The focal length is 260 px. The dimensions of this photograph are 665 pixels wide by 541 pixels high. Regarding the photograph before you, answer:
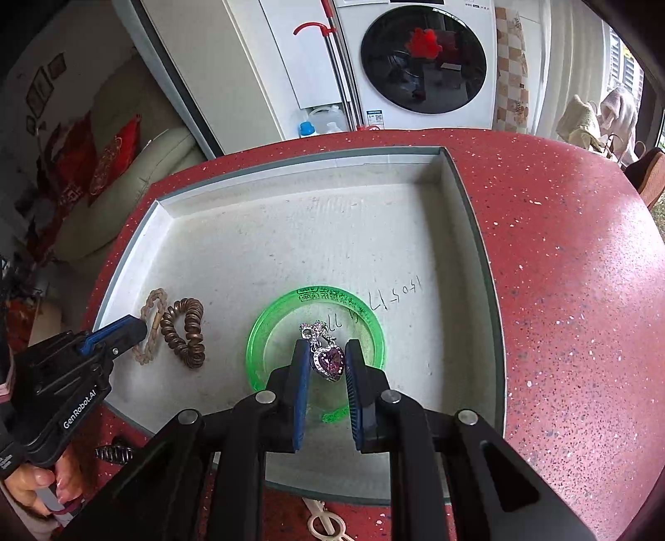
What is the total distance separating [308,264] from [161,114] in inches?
50.24

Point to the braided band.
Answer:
[152, 308]

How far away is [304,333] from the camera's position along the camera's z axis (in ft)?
0.464

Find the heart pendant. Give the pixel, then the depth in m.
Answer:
(329, 360), 0.129 m

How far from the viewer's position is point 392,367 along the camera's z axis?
0.125m

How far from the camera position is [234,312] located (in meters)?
0.166

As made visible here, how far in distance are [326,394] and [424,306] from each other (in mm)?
72

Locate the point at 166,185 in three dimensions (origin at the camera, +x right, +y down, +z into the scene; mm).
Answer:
(-252, -156, 325)

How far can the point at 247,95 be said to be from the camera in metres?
0.632

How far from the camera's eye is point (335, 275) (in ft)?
0.527

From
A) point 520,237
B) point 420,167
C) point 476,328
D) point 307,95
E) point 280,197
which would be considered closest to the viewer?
point 476,328

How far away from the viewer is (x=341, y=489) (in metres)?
0.099

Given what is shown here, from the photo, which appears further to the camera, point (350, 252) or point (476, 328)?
point (350, 252)

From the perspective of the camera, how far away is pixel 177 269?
208mm

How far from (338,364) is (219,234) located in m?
0.159

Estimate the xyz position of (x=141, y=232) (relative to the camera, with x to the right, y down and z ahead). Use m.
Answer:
(-0.194, -0.055, 0.215)

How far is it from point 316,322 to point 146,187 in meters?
0.789

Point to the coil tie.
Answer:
[187,333]

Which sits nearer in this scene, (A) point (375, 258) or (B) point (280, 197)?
(A) point (375, 258)

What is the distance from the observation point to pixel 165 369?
0.157 meters

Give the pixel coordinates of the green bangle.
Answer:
(270, 320)
